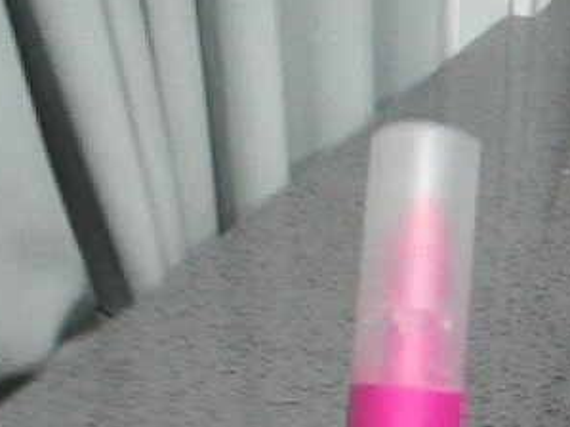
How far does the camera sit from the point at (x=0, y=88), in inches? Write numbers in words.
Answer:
eighteen inches
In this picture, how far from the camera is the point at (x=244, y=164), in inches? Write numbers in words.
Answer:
twenty-three inches
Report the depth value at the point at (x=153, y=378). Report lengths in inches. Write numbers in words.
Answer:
eighteen inches
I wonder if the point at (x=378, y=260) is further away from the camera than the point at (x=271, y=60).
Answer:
no
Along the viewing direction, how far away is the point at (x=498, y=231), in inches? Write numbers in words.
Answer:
twenty-one inches
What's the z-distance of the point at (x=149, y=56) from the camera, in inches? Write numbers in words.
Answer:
nineteen inches
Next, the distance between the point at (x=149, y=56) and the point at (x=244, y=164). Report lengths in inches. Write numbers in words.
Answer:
four inches
